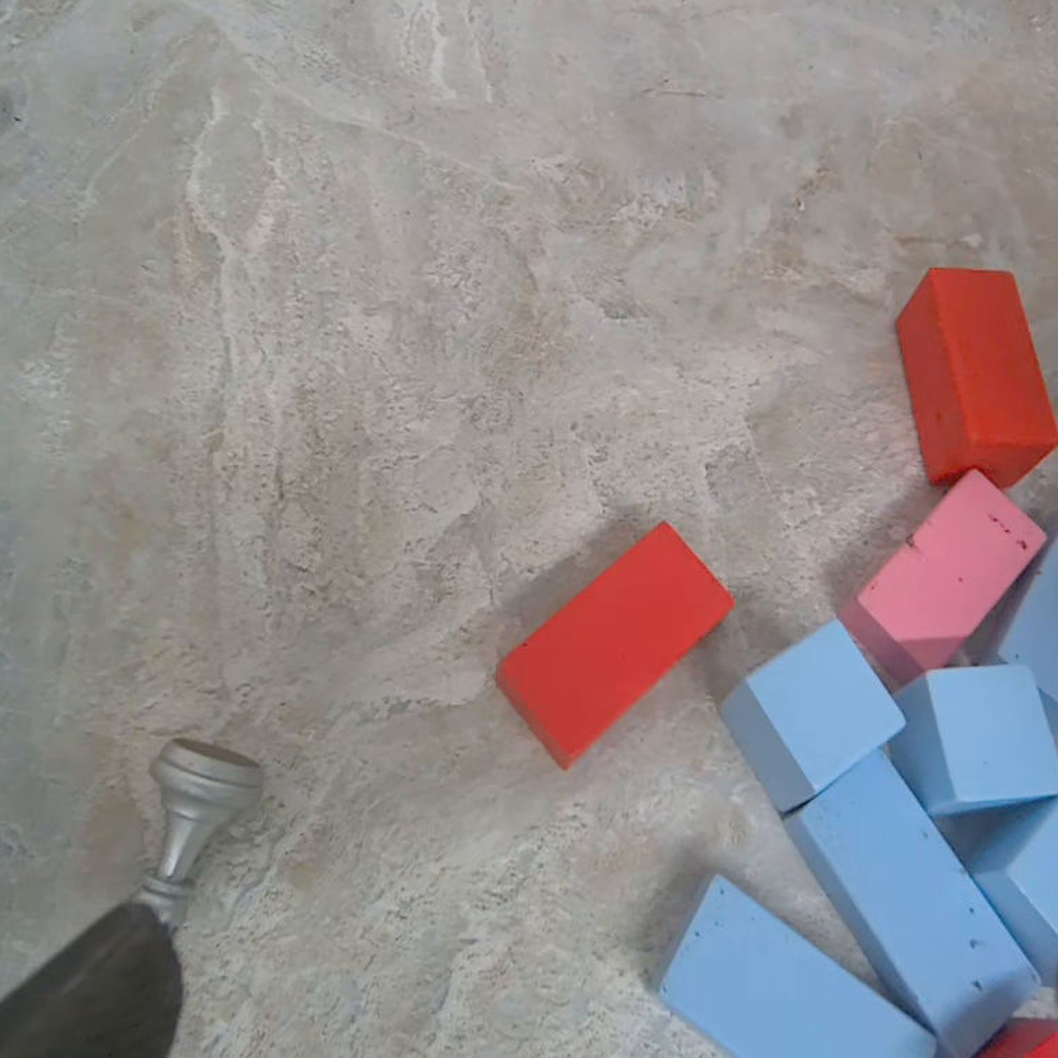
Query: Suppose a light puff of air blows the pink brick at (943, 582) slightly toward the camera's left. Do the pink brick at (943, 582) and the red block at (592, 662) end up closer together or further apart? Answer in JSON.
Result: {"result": "closer together"}
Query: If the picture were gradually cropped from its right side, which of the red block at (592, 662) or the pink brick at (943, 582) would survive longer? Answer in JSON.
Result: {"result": "the red block"}
